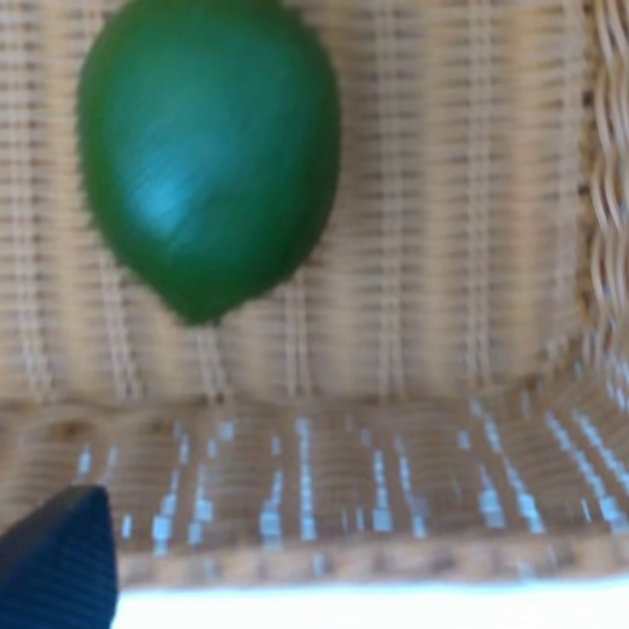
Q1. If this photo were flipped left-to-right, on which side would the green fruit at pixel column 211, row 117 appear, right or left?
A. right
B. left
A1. A

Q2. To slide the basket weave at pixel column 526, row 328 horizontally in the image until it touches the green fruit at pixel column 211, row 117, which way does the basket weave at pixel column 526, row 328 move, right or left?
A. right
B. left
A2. B

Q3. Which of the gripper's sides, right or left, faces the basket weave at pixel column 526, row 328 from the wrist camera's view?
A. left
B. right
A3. B

